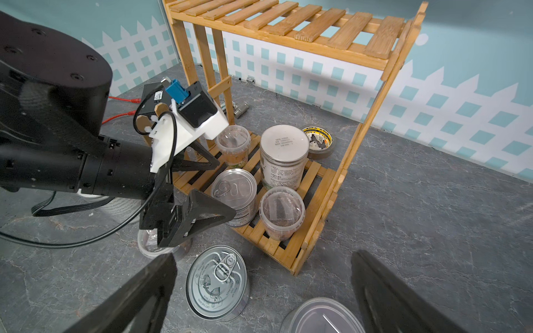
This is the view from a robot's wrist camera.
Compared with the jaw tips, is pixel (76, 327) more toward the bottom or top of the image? bottom
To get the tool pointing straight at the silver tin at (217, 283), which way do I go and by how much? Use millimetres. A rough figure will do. 57 to the left / 140 down
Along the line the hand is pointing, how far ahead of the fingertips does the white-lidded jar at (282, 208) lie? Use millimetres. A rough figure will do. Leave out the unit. 166
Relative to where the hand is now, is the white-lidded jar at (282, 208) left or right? right
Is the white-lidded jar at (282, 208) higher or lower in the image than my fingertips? higher
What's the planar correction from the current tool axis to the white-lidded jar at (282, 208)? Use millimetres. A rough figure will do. 28 to the right / 103 down
